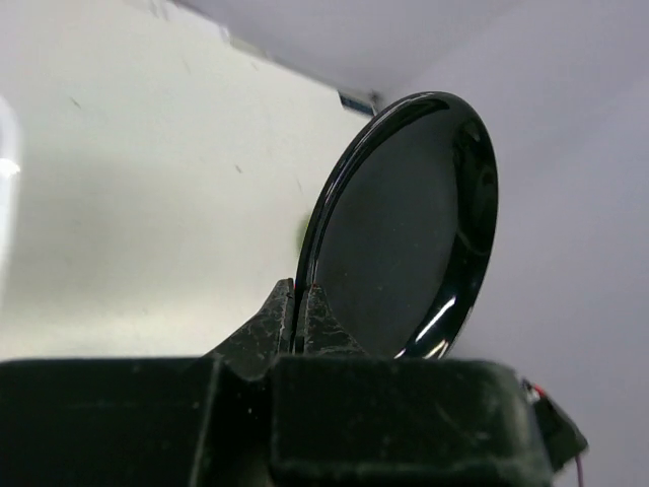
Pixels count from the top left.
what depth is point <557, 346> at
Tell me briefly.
Roughly 668 millimeters from the viewpoint.
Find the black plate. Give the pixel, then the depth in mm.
<406, 233>, 211 millimeters
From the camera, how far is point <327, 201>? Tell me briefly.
Approximately 141 millimeters.
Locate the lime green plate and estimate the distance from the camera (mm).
I'd need a view that shows the lime green plate, and this one doesn't.
